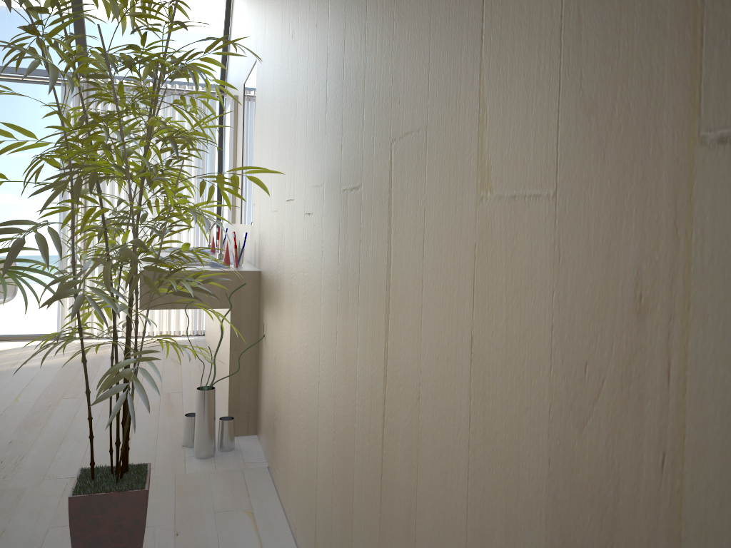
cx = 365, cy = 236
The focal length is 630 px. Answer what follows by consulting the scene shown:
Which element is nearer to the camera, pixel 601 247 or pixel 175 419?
pixel 601 247

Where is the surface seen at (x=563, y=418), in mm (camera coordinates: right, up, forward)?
(204, -188, 649)

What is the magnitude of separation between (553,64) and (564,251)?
20 centimetres

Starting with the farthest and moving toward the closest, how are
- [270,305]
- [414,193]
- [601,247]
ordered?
1. [270,305]
2. [414,193]
3. [601,247]

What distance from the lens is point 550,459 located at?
67 cm

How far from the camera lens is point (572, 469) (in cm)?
63

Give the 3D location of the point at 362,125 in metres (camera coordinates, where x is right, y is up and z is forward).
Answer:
(-0.01, 0.24, 1.38)

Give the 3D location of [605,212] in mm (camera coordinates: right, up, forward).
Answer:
(225, 22, 592)

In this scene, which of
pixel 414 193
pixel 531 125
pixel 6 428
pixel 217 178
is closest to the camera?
pixel 531 125

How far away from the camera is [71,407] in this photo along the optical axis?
3.32 m

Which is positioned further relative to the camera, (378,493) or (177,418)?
(177,418)

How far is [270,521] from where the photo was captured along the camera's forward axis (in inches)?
83.5

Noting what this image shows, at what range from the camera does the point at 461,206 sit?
0.89 metres

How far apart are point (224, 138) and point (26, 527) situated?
380 cm

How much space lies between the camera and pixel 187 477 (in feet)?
8.08

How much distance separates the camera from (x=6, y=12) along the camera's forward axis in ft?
45.4

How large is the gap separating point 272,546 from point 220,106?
4114 millimetres

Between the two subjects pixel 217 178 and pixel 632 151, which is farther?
pixel 217 178

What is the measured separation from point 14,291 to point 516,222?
4.74m

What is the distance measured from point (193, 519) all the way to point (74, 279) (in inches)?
38.4

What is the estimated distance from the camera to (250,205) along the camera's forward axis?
3.43m

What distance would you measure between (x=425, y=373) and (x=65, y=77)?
16.1 ft

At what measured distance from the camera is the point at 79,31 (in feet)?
15.8
